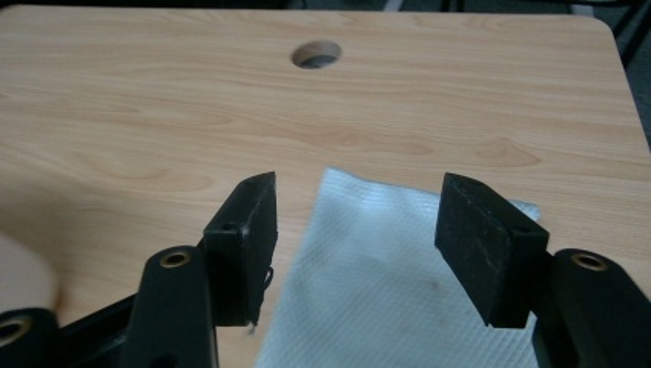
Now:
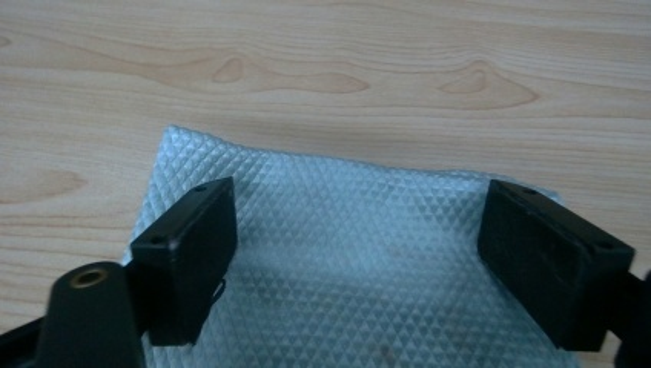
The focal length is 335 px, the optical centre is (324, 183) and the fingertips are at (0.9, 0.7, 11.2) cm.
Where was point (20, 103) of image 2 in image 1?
[240, 152]
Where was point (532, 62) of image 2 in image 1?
[538, 139]
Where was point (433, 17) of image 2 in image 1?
[475, 111]
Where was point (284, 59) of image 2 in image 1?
[382, 133]
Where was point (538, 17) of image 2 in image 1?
[546, 112]
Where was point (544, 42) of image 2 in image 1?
[549, 127]
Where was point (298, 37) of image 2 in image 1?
[390, 121]
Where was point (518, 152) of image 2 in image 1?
[522, 192]
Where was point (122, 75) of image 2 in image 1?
[291, 140]
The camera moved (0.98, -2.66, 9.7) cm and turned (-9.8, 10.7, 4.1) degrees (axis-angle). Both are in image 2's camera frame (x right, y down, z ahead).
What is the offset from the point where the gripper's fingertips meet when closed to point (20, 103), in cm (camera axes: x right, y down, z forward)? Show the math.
Match in image 1: (240, 152)
Lens distortion: small
With the camera's turn undone = (240, 152) rotated by (9.8, -10.7, -4.1) degrees = (161, 97)
Disparity in x = 161 - 20 = 141 px
Pixels from centre = 161 - 324 = -163 px
Depth = (focal length × move right - pixels from centre × move ahead) / disparity = (335 × 0.98 - (-163) × 9.7) / 141 = (328.3 - (-1581.1)) / 141 = 1909.4 / 141 = 13.5 cm
Right of the camera ≈ -12.4 cm
Down from the camera ≈ -3.3 cm
From the fingertips = (right, down, depth) - fingertips = (-12.4, -3.3, 13.5) - (0.9, 0.7, 11.2) = (-13.3, -4.0, 2.3) cm
Between the fingers? no
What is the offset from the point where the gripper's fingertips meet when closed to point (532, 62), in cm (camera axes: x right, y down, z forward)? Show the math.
Match in image 1: (538, 139)
Lens distortion: small
With the camera's turn undone = (538, 139) rotated by (9.8, -10.7, -4.1) degrees = (459, 73)
Disparity in x = 459 - 532 = -73 px
Pixels from centre = 459 - 324 = 135 px
Depth = (focal length × move right - pixels from centre × move ahead) / disparity = (335 × 0.98 - 135 × 9.7) / (-73) = (328.3 - 1309.5) / (-73) = -981.2 / (-73) = 13.4 cm
Right of the camera = (x - centre x) × depth / focal length = (532 - 324) × 13.4 / 335 = 8.3 cm
Down from the camera = (y - centre y) × depth / focal length = (62 - 183) × 13.4 / 335 = -4.8 cm
From the fingertips = (right, down, depth) - fingertips = (8.3, -4.8, 13.4) - (0.9, 0.7, 11.2) = (7.4, -5.5, 2.2) cm
Between the fingers? no
